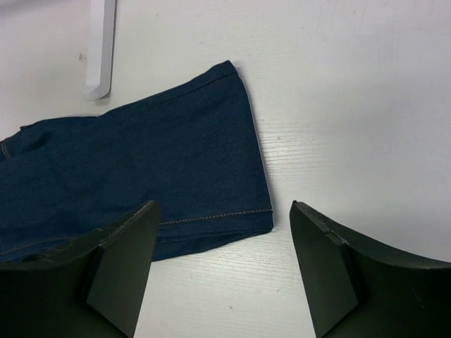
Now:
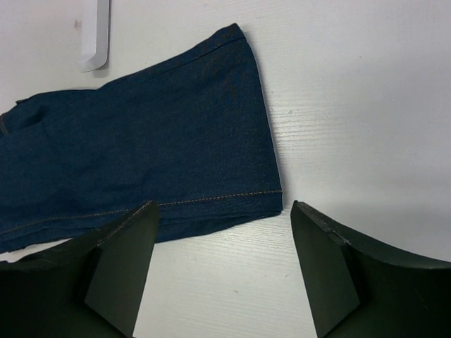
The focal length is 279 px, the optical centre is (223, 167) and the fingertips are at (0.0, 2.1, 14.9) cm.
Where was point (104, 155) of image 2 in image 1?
[105, 178]
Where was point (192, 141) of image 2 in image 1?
[189, 165]
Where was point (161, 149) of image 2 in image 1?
[160, 172]
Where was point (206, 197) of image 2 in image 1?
[202, 216]
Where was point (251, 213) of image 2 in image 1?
[245, 230]
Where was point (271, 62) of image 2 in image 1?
[261, 94]
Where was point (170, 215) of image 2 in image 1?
[168, 234]
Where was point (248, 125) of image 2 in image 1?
[241, 150]
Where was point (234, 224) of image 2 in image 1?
[228, 241]
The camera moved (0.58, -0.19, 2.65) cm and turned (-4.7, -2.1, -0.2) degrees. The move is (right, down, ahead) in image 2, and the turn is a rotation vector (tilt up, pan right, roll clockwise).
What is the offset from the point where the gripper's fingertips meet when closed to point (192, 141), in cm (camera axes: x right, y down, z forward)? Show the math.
In image 1: (189, 165)
Lens distortion: small
Corrected for the turn = (189, 165) rotated by (4.7, 2.1, 0.2) degrees = (199, 142)
Shift in x = 199 - 192 = 7 px, too small to triangulate
Depth by eye ~ 32.0 cm
Right of the camera = (x - centre x) * depth / focal length = (192 - 223) * 32.0 / 279 = -3.6 cm
Down from the camera = (y - centre y) * depth / focal length = (141 - 167) * 32.0 / 279 = -3.0 cm
Offset = (right, down, depth) - fingertips = (-3.6, -3.0, 32.0) - (0.0, 2.1, 14.9) = (-3.6, -5.1, 17.1) cm
Would the fingertips close on that exact spot? no
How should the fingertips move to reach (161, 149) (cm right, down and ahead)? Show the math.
In image 1: (160, 172)
Lens distortion: small, but there's too little parallax to triangulate reliably
Depth by eye ~ 33.7 cm
Right of the camera = (x - centre x) * depth / focal length = (161 - 223) * 33.7 / 279 = -7.5 cm
Down from the camera = (y - centre y) * depth / focal length = (149 - 167) * 33.7 / 279 = -2.2 cm
Offset = (right, down, depth) - fingertips = (-7.5, -2.2, 33.7) - (0.0, 2.1, 14.9) = (-7.5, -4.3, 18.8) cm
Would the fingertips close on that exact spot? no
